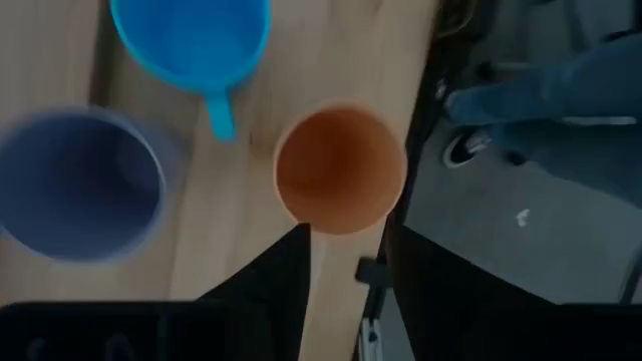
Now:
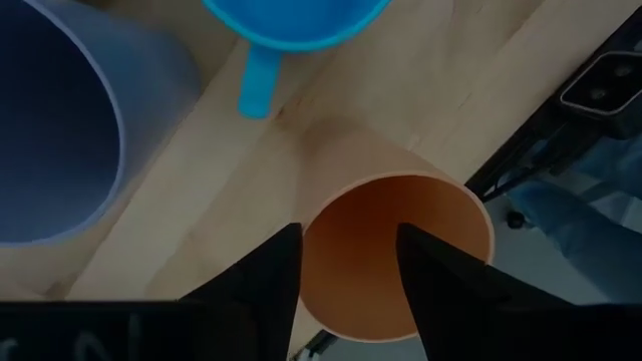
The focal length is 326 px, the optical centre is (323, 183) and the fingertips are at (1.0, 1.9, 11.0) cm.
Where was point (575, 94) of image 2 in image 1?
[443, 26]
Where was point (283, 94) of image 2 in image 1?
[246, 126]
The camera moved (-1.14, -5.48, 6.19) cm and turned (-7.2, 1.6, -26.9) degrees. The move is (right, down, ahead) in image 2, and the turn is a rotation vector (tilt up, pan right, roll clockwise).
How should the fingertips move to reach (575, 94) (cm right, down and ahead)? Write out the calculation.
Match in image 1: (443, 26)
Lens distortion: small
Without the rotation = (443, 26) rotated by (7.2, -1.6, 26.9) degrees = (510, 51)
Shift in x = 510 − 575 = -65 px
Pixels from centre = 510 − 323 = 187 px
Depth = (focal length × move right − pixels from centre × move ahead) / shift = (326 × (-1.14) − 187 × 6.19) / (-65) = (-371.64 − 1157.53) / (-65) = -1529.17 / (-65) = 23.5 cm
Right of the camera ≈ 18.4 cm
Down from the camera ≈ -6.5 cm
Offset = (right, down, depth) − fingertips = (18.4, -6.5, 23.5) − (1.0, 1.9, 11.0) = (17.4, -8.4, 12.5) cm
Is that point where the fingertips would close? no
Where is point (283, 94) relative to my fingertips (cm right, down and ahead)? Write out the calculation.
Match in image 1: (246, 126)
Lens distortion: small
Without the rotation = (246, 126) rotated by (7.2, -1.6, 26.9) degrees = (279, 51)
Shift in y = 51 − 94 = -43 px
Pixels from centre = 51 − 183 = -132 px
Depth = (focal length × move down − pixels from centre × move ahead) / shift = (326 × (-5.48) − (-132) × 6.19) / (-43) = (-1786.48 − (-817.08)) / (-43) = -969.4 / (-43) = 22.5 cm
Right of the camera = (x − centre x) × depth / focal length = (283 − 323) × 22.5 / 326 = -2.8 cm
Down from the camera = (y − centre y) × depth / focal length = (94 − 183) × 22.5 / 326 = -6.1 cm
Offset = (right, down, depth) − fingertips = (-2.8, -6.1, 22.5) − (1.0, 1.9, 11.0) = (-3.8, -8.0, 11.5) cm
Is that point where the fingertips would close? no
